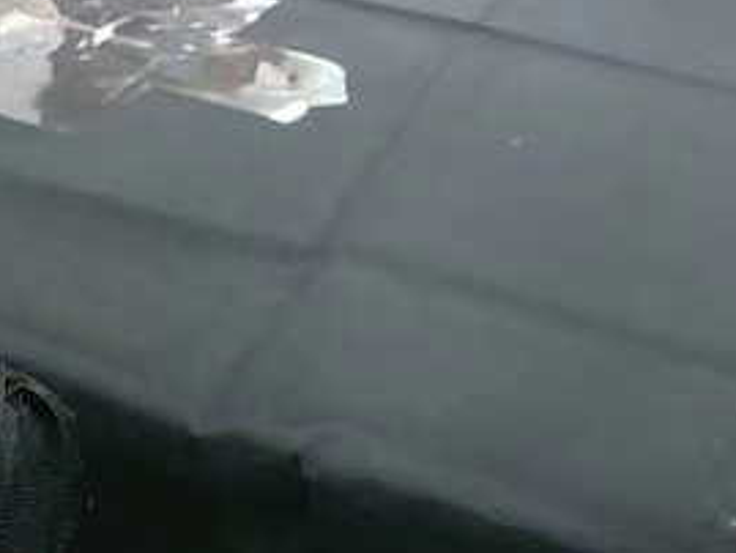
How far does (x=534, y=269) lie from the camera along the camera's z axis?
0.282 metres

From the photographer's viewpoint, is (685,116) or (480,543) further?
(685,116)

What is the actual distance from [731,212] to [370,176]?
107mm

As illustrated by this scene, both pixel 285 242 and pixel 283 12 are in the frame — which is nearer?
pixel 285 242

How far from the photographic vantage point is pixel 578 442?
0.724 feet

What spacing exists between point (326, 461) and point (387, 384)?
30mm

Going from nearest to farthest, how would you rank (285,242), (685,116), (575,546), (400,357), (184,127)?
1. (575,546)
2. (400,357)
3. (285,242)
4. (184,127)
5. (685,116)

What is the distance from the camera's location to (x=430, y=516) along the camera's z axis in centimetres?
19.7

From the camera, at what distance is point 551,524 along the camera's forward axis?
0.196 metres

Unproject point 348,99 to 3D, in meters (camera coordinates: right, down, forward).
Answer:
(-0.006, -0.056, 0.362)

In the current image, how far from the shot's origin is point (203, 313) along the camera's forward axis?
0.801 feet

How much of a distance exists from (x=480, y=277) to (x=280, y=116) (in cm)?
9.8

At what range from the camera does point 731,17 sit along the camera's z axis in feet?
1.652

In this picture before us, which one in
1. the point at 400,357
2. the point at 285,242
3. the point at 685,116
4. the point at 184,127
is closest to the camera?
the point at 400,357

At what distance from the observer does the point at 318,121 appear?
343mm

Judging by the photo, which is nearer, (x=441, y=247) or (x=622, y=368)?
(x=622, y=368)

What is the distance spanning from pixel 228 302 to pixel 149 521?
5.6 cm

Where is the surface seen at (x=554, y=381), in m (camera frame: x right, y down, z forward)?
(0.040, 0.023, 0.239)

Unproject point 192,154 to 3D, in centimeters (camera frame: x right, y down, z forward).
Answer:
(-4.8, -3.3, 31.0)

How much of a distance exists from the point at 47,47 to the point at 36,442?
28.9cm

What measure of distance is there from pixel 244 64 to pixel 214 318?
0.503ft

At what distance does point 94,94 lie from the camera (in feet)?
1.096

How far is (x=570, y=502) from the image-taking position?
0.665ft
